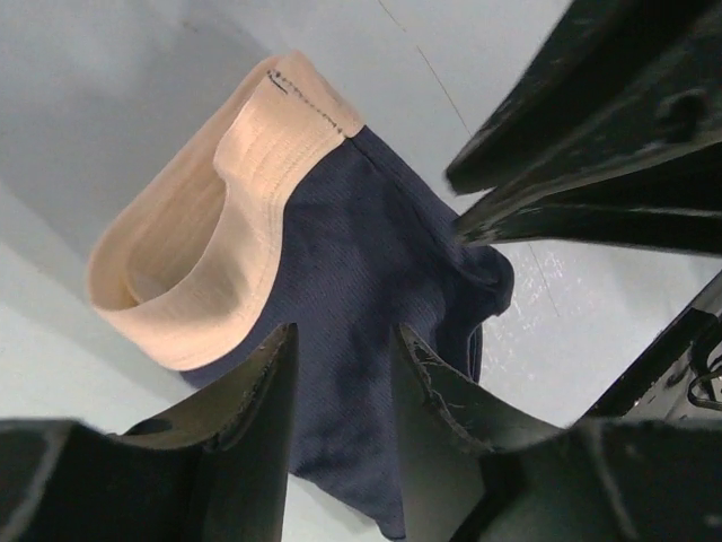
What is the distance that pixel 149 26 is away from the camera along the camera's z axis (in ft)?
0.556

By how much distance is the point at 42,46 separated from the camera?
15.7 cm

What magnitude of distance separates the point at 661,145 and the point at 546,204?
42mm

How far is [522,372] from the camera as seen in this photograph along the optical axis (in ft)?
1.029

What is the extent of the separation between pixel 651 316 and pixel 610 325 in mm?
44

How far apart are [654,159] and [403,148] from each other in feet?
0.465

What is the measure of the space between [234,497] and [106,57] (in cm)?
16.4

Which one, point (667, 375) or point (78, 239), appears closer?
point (78, 239)

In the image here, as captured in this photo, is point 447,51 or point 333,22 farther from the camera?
point 447,51

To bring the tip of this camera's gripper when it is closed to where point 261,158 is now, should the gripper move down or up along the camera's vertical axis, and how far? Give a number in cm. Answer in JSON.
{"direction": "up", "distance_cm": 6.0}

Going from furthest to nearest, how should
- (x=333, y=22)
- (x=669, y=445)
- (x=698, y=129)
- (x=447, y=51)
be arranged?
(x=447, y=51) > (x=333, y=22) > (x=698, y=129) > (x=669, y=445)

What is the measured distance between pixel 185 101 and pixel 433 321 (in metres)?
0.145

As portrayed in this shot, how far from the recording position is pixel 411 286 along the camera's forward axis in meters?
0.233

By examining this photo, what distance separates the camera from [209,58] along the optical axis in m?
0.181

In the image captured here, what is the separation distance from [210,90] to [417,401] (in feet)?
0.492

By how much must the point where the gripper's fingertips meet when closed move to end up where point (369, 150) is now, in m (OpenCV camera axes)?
(0.009, -0.069, 0.050)

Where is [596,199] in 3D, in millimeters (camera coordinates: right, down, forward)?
(61, -19, 128)

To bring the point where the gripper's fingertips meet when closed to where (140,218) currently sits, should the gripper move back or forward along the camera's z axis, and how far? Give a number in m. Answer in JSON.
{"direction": "forward", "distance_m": 0.032}

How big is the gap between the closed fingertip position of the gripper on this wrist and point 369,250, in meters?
0.076

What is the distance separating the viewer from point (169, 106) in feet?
0.589

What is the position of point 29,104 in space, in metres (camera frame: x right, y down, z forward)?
(-0.112, -0.057, 0.160)

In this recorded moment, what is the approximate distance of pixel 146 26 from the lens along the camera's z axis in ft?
0.554

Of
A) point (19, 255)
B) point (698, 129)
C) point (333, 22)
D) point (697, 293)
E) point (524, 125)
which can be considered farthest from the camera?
point (697, 293)

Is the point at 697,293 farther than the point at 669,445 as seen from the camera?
Yes

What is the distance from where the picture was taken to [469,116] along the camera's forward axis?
241 mm

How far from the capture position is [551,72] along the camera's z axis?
0.116 metres

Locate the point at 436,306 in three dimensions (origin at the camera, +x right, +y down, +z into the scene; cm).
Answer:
(3.6, 1.7, 23.6)
